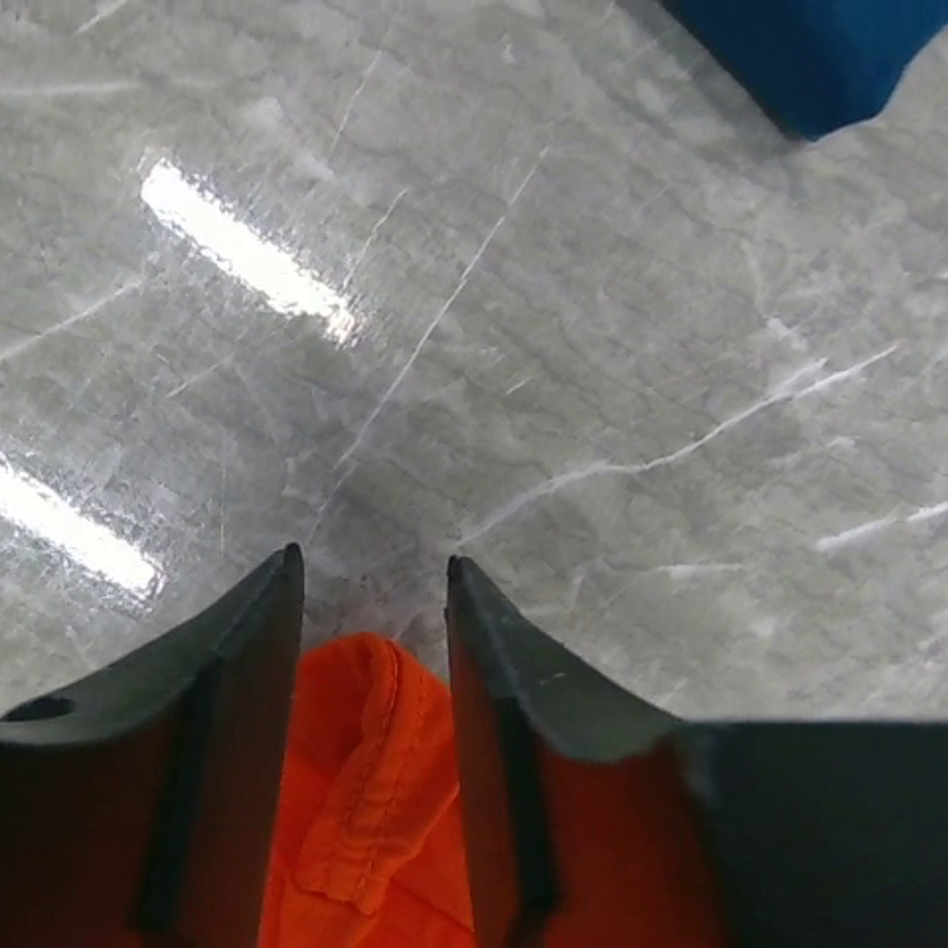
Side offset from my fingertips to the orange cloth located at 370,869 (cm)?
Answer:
left by 0.1cm
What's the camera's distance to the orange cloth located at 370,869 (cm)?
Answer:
16.9cm
